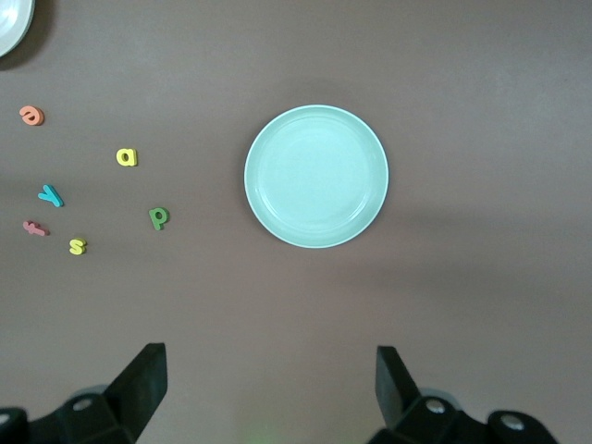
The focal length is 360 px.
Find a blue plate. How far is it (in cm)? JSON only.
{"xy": [317, 166], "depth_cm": 51.0}
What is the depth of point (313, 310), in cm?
57.6
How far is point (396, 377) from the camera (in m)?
0.121
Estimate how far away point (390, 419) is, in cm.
12.7
